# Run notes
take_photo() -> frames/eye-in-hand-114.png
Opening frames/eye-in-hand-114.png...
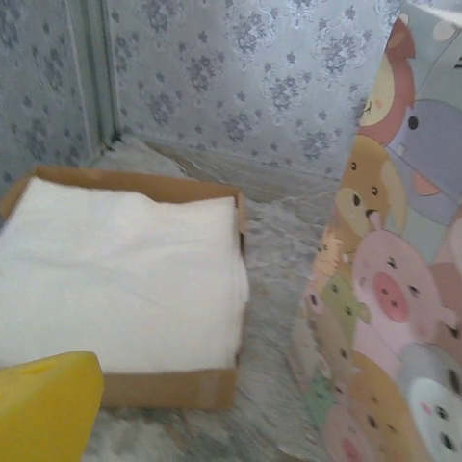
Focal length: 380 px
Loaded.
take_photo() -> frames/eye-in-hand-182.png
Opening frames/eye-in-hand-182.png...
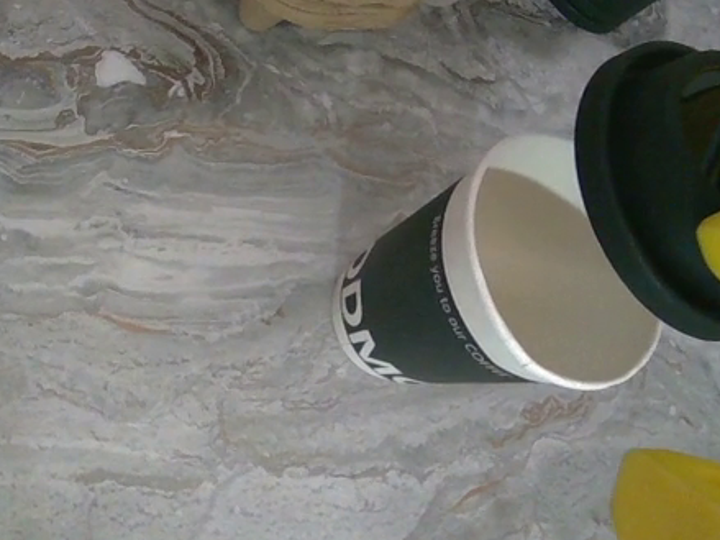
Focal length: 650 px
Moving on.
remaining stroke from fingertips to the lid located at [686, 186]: 8.0 cm
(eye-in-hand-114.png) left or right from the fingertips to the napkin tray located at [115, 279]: left
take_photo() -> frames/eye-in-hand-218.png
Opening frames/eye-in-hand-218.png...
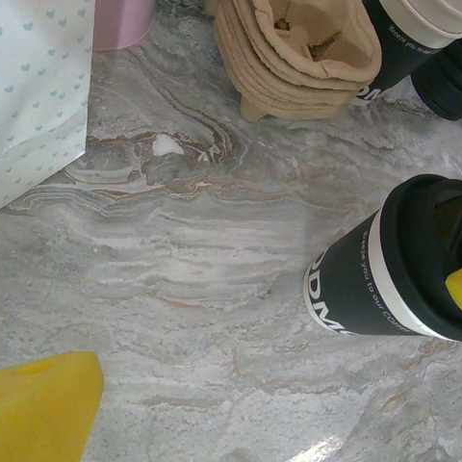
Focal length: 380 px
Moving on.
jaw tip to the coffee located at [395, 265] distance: 9.7 cm
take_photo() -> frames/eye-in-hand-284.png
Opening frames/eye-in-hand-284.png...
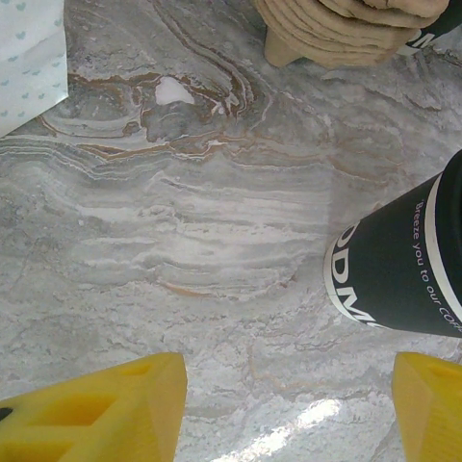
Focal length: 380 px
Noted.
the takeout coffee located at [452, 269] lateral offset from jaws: right 5.8 cm
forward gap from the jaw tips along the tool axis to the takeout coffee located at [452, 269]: 4.7 cm
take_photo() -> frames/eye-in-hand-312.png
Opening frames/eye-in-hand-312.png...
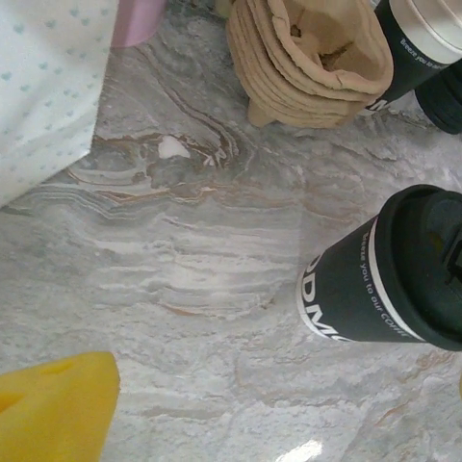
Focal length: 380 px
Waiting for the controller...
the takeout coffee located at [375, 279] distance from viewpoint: 18.6 cm
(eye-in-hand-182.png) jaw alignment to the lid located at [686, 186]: right 9.7 cm / up 1.7 cm
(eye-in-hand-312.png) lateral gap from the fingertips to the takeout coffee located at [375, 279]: right 4.3 cm
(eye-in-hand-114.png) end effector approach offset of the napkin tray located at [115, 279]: 18.9 cm
